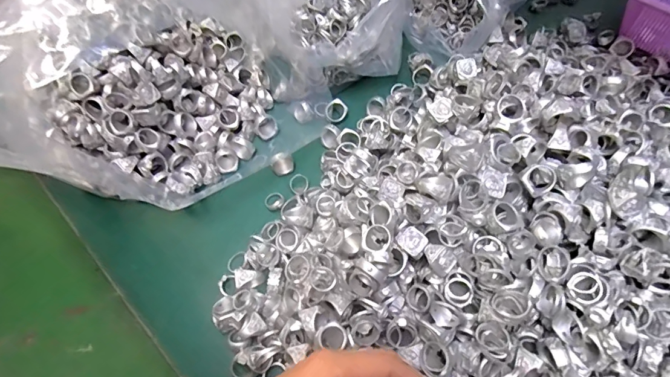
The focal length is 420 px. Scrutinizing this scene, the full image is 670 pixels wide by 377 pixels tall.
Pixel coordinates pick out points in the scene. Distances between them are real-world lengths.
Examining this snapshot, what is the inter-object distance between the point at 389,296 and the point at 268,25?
37.7cm

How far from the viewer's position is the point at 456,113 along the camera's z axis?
15.32 inches

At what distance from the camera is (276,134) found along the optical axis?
493 mm

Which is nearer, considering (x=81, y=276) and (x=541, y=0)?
(x=541, y=0)

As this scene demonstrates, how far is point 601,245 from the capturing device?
31.0 centimetres

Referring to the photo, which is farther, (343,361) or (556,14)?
(556,14)

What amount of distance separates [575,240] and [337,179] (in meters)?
0.22

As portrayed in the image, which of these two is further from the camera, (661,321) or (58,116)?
(58,116)

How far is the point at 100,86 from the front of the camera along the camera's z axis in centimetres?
44.1

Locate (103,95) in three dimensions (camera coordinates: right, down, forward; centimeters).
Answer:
(-24.6, -9.9, 44.3)

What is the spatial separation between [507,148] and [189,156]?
0.33 meters

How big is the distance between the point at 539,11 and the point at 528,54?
197mm

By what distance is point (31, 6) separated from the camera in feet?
0.91

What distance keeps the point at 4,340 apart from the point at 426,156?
1.38 meters

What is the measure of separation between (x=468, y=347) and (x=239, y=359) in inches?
7.38

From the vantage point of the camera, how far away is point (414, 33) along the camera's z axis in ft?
1.85

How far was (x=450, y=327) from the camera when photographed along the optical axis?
311mm

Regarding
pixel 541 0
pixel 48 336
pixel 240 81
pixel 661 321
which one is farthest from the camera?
pixel 48 336

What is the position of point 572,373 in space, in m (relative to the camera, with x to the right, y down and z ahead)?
(0.161, 0.126, 0.282)

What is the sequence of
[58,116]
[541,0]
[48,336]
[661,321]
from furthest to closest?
[48,336] > [541,0] > [58,116] > [661,321]

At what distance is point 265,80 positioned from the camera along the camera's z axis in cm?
52.2

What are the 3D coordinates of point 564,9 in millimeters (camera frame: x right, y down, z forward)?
(332, -259, 603)

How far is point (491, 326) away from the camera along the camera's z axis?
1.003 ft
